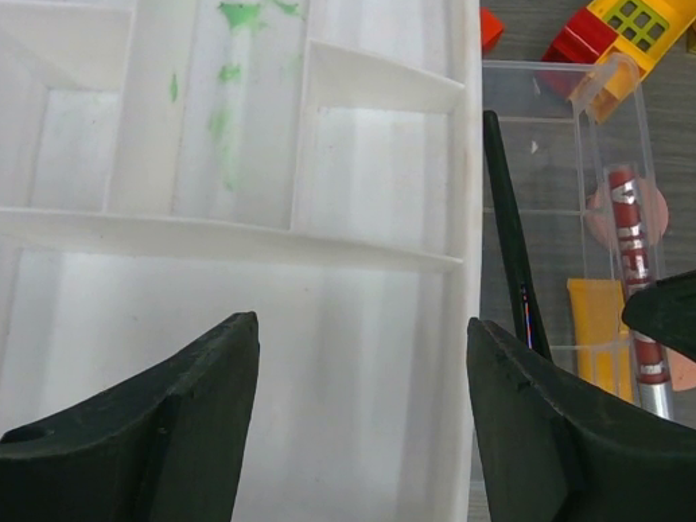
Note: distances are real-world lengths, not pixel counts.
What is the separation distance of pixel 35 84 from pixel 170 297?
0.094 metres

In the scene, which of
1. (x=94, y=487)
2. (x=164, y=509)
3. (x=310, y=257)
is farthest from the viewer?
(x=310, y=257)

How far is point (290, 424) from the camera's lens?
0.651 ft

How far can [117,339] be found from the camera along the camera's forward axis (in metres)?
0.206

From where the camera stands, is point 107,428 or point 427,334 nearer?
point 107,428

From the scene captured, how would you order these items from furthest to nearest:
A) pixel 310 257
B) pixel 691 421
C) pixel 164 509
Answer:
pixel 691 421
pixel 310 257
pixel 164 509

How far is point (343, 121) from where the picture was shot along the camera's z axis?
0.219m

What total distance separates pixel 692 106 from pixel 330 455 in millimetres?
412

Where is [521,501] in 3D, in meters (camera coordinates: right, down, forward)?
(0.029, 0.040, 0.095)

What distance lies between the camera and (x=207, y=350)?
0.374 feet

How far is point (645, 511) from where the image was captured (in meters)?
0.053

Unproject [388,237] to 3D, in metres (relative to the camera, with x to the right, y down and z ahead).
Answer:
(0.015, -0.008, 0.209)

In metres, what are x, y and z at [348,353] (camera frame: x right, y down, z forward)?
(0.000, 0.032, 0.203)

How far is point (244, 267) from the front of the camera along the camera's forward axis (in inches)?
8.24

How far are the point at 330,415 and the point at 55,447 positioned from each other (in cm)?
14.1

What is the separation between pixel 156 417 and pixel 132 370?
0.435 feet

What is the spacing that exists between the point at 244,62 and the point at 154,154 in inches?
2.04

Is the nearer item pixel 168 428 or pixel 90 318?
pixel 168 428

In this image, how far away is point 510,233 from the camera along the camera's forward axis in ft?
1.097

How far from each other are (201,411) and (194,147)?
139 mm

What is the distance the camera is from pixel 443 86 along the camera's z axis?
0.200 metres

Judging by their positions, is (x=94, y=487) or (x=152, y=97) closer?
(x=94, y=487)

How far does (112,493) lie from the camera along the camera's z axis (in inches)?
2.56
